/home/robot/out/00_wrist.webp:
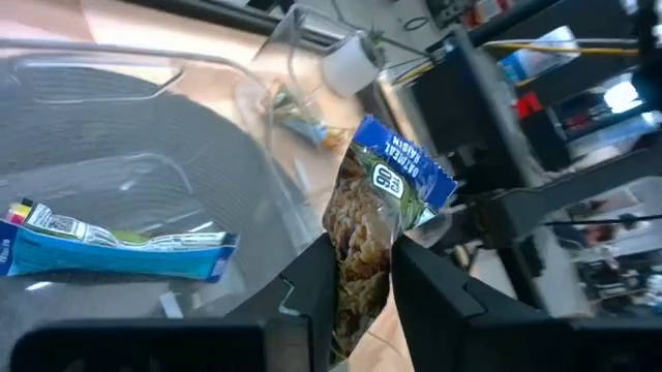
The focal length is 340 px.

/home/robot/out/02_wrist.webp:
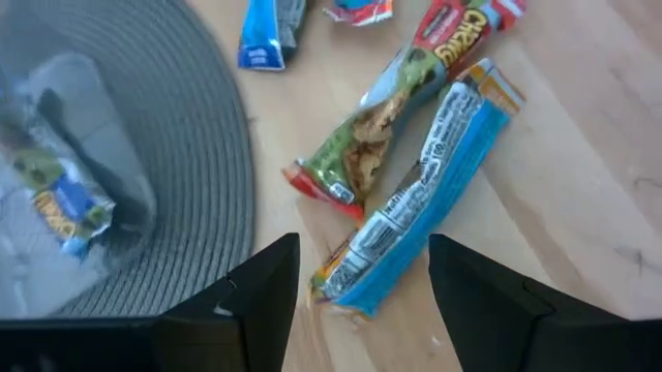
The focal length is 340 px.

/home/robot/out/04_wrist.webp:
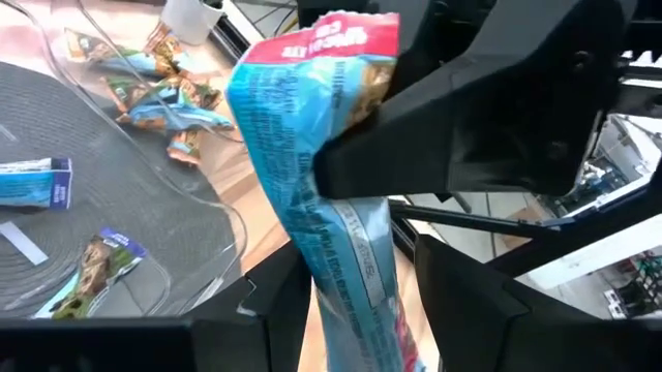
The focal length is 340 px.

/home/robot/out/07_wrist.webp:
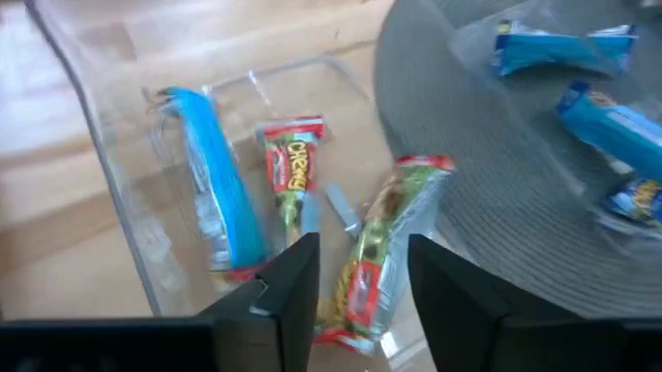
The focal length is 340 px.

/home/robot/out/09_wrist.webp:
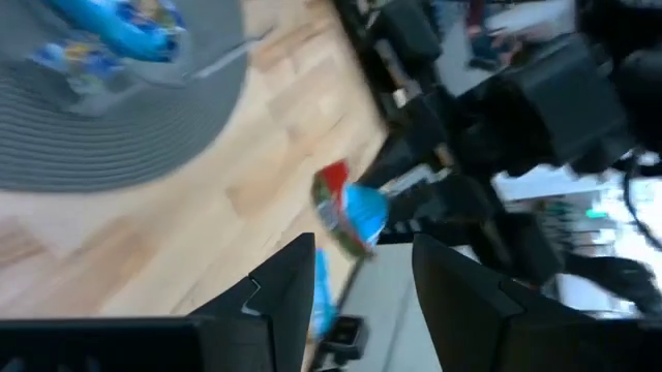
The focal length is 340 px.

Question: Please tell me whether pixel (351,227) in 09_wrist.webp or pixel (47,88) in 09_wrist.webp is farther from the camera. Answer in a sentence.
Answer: The more distant is pixel (47,88) in 09_wrist.webp.

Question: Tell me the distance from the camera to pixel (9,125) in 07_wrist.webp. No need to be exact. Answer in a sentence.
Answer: That's 0.20 metres.

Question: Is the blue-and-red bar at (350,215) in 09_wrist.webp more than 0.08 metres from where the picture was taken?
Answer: yes

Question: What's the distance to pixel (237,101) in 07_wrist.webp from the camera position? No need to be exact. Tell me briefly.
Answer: Roughly 0.23 metres from the viewpoint.

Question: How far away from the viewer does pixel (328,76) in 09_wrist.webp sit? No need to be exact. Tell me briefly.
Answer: Maybe 0.55 metres.

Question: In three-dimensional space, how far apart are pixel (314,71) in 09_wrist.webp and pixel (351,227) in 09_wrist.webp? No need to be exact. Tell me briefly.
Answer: Straight line: 0.41 metres.

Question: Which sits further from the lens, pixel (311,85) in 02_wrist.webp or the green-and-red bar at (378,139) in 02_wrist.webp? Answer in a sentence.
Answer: Pixel (311,85) in 02_wrist.webp sits farther back.

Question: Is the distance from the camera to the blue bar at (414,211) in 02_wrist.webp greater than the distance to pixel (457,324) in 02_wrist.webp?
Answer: yes

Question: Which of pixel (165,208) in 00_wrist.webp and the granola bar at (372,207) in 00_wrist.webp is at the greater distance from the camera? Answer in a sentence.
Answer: The more distant is pixel (165,208) in 00_wrist.webp.

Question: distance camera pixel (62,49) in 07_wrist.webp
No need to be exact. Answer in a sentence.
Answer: Its depth is about 0.23 metres.

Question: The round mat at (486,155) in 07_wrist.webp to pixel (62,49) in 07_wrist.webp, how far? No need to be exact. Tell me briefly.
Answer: About 0.31 metres apart.

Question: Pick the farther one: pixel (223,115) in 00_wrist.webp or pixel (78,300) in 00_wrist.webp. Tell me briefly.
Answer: pixel (223,115) in 00_wrist.webp

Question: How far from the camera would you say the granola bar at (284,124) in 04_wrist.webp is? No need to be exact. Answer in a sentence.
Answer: The depth is 0.07 metres.

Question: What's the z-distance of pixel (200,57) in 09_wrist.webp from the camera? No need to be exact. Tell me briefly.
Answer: Approximately 0.34 metres.

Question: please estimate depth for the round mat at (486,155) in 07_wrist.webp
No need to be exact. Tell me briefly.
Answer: Roughly 0.24 metres from the viewpoint.

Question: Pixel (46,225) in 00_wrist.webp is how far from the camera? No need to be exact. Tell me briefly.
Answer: Roughly 0.17 metres from the viewpoint.

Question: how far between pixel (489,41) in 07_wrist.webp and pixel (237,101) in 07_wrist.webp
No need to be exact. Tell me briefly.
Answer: Around 0.22 metres, point to point.

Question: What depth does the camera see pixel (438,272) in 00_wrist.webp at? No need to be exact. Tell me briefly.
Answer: About 0.08 metres from the camera.

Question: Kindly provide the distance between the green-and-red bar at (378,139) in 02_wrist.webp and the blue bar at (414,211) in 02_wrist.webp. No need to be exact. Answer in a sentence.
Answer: It's about 0.03 metres.

